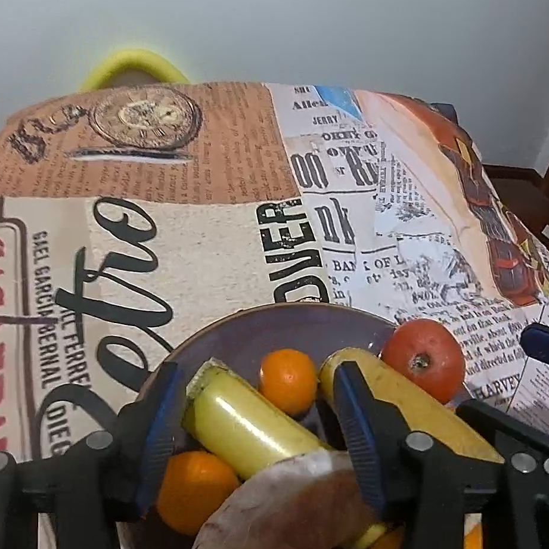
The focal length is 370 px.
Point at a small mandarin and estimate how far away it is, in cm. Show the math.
Location: (288, 382)
Endpoints: (259, 380), (317, 385)
Span in the image = √((317 - 259)² + (385 - 380)²) = 58 px
Actual span ≈ 2.8 cm
Depth = focal length × actual span / span in the image = 370 × 2.8 / 58 = 17.9 cm
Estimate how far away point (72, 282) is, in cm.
23.9
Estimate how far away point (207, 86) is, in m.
0.445
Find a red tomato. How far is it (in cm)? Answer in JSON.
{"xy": [423, 359], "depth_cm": 16.2}
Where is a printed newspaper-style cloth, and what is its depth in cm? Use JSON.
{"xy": [142, 251], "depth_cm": 27.0}
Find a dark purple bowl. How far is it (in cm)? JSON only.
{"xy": [261, 325], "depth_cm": 20.0}
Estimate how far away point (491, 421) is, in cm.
10.7
